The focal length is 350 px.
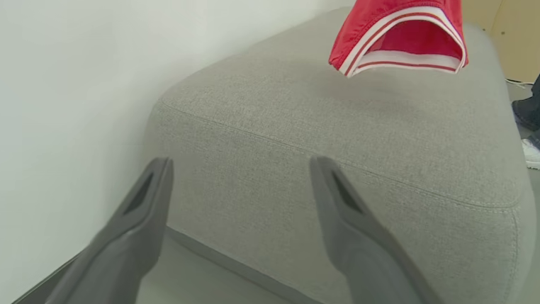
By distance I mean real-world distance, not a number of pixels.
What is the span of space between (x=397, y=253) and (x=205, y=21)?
2.257 feet

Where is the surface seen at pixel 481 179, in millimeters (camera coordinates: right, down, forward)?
(232, 30, 395)

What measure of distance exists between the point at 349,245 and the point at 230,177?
39.0cm

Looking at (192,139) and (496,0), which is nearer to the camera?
(192,139)

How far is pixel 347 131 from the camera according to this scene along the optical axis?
0.444 m

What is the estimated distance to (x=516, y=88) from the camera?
4.960 ft

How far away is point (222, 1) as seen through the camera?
708 mm

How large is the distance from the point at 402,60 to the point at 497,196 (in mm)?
182

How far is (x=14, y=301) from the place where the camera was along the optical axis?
1.707 ft

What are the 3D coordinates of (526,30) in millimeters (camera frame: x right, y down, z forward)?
(1260, -594, 1685)

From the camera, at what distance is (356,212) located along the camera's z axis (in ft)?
0.309

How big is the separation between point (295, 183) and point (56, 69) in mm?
360

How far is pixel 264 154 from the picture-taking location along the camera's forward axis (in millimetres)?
453

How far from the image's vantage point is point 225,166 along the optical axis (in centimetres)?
47.6

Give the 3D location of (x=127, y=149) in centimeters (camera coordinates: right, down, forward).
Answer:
(-26.4, -0.4, 62.6)

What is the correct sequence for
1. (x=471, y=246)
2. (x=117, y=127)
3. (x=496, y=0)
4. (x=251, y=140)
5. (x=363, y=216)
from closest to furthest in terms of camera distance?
(x=363, y=216), (x=471, y=246), (x=251, y=140), (x=117, y=127), (x=496, y=0)

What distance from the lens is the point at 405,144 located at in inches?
16.71

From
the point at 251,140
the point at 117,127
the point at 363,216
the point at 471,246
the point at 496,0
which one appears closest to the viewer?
the point at 363,216

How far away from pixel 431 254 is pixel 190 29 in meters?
0.550

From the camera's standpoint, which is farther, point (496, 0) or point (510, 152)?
point (496, 0)

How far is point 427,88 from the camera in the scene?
537 mm

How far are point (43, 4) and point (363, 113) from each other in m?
0.436

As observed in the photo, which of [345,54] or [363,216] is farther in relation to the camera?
[345,54]
